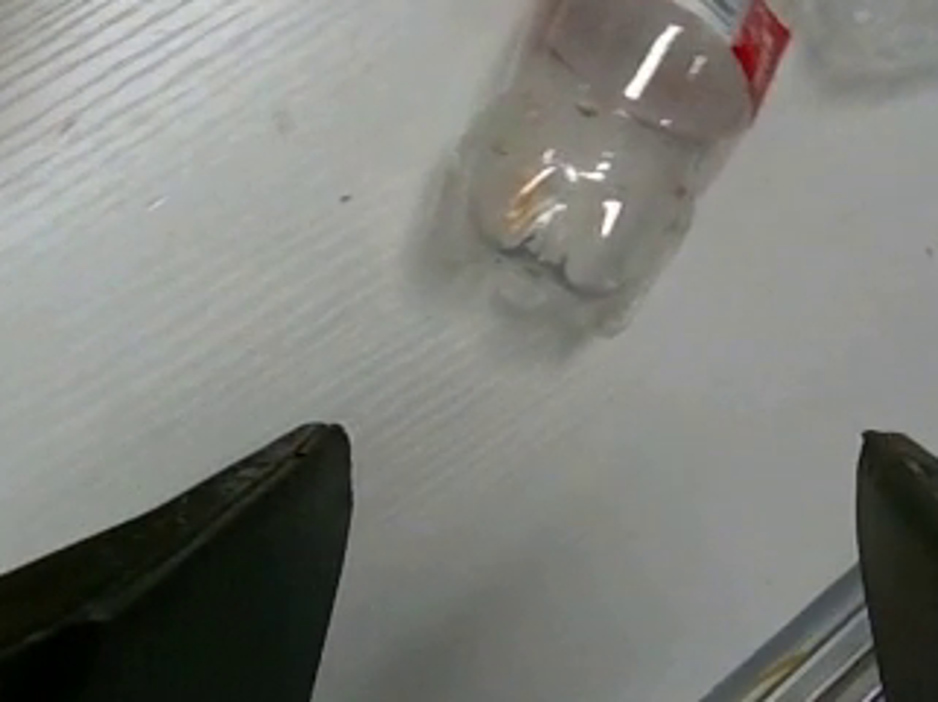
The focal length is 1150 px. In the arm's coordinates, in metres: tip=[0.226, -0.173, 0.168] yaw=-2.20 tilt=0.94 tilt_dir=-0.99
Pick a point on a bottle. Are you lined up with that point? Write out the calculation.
Bottle: at (650, 51)
Spot straight below the gripper: (353, 377)
Offset right in the picture ≈ 0.057 m
Offset up in the picture ≈ 0.077 m
Picture right, in the arm's axes = (cos(yaw), sin(yaw)) = (cos(-2.20), sin(-2.20)) = (-0.589, -0.808)
Picture up, in the arm's axes = (-sin(yaw), cos(yaw)) = (0.808, -0.589)
Move = offset right * picture right + offset up * picture up = 0.057 * (-0.589, -0.808) + 0.077 * (0.808, -0.589) = (0.029, -0.091) m
Target = tip + move = (0.226, -0.173) + (0.029, -0.091) = (0.255, -0.264) m
Distance to move = sqrt(0.029^2 + (-0.091)^2) = 0.096 m
Lined up (within 0.02 m)? 0.096 >= 0.02, so no
